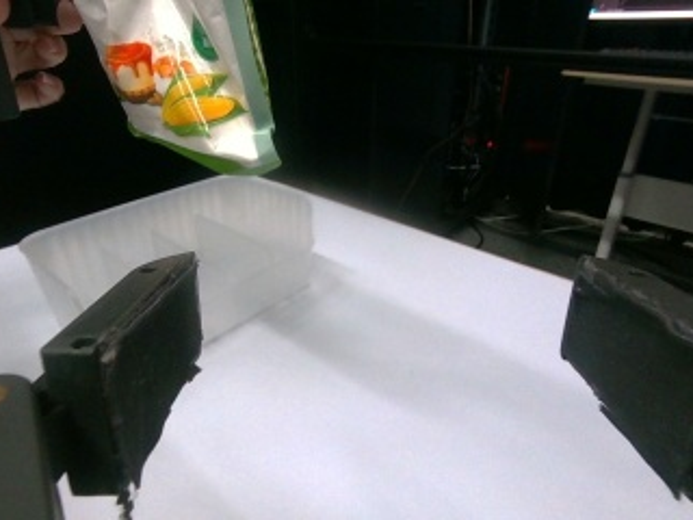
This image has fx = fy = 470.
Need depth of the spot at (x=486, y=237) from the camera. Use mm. 2059
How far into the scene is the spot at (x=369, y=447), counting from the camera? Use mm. 321
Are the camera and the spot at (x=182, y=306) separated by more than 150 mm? nope
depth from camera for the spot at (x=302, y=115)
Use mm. 1617
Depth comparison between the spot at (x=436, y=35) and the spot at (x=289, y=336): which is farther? spot at (x=436, y=35)
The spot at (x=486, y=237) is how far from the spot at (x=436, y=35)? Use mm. 928
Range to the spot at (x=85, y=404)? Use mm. 64
